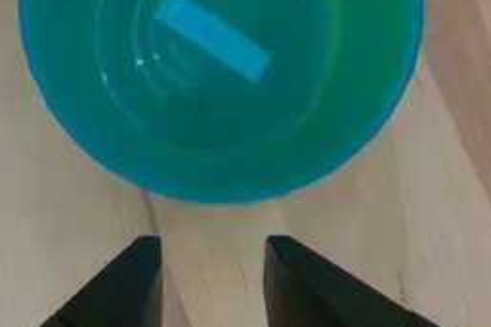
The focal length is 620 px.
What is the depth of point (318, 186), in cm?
23.0
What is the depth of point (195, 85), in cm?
22.6
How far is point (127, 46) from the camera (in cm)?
22.5
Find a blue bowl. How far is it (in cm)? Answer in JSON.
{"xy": [220, 12], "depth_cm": 22.6}
